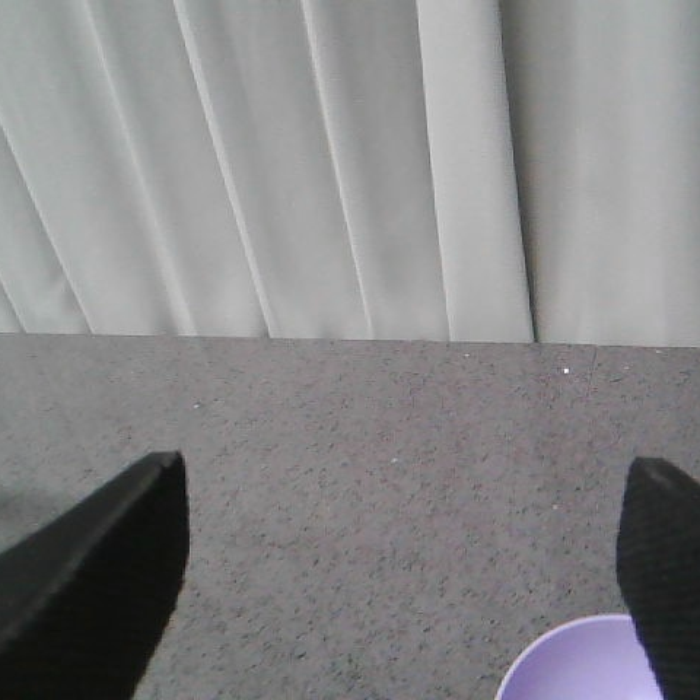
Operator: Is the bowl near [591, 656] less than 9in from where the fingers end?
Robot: no
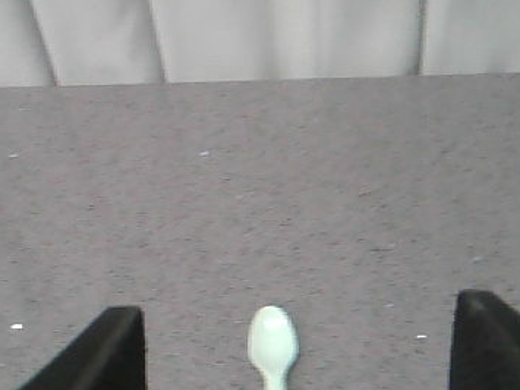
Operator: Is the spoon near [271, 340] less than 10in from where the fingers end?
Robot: no
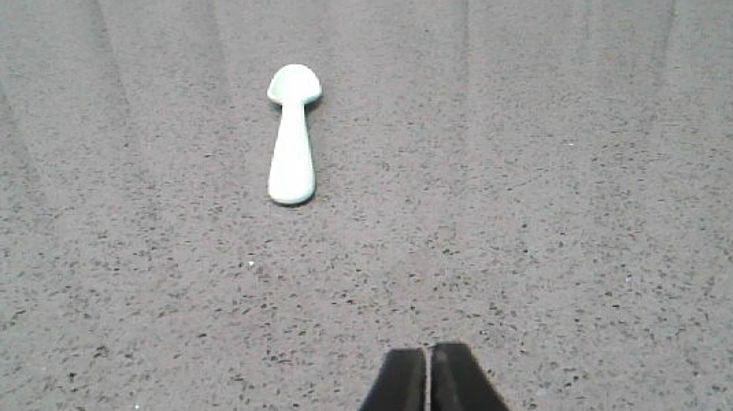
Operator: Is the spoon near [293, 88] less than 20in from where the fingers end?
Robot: yes
